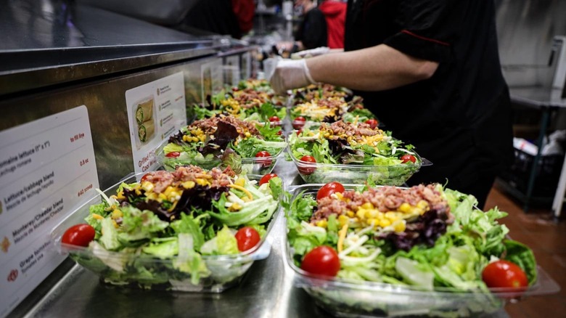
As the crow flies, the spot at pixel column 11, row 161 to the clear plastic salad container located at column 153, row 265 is 144 mm.
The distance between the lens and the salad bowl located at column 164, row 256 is 392 mm.
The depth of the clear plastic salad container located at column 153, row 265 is 388 mm.
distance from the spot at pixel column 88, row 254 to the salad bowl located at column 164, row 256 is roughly 66 mm
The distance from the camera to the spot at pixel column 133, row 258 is 387 mm.
